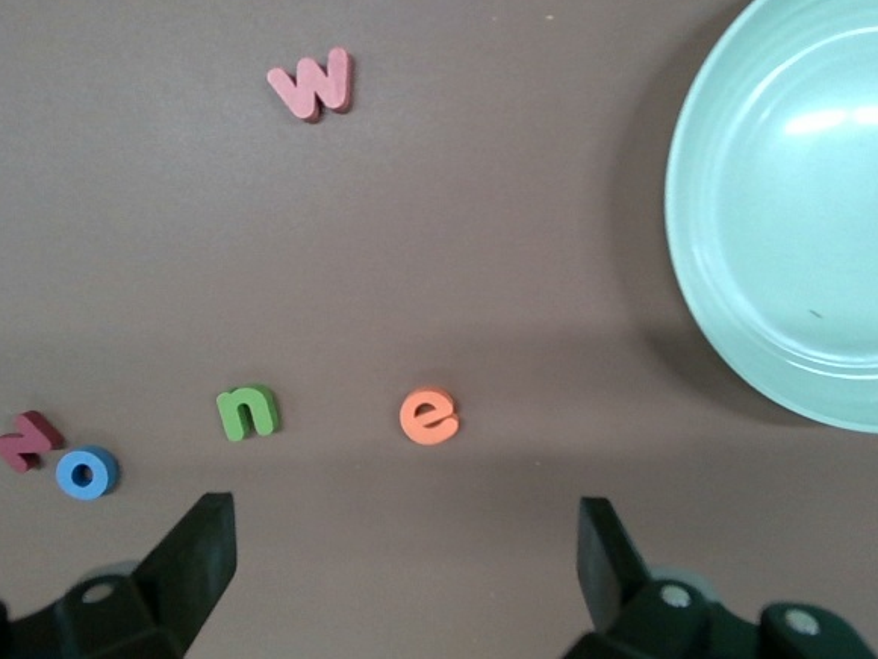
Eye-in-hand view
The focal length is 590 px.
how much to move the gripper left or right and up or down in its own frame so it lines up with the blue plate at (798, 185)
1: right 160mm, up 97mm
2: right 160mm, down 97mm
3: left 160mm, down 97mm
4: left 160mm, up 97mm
1
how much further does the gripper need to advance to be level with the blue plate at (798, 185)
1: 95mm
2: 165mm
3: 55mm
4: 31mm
1
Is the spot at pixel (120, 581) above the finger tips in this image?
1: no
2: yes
1
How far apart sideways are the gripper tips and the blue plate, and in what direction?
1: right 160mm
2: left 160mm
1
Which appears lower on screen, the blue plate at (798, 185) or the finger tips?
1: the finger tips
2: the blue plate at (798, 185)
1
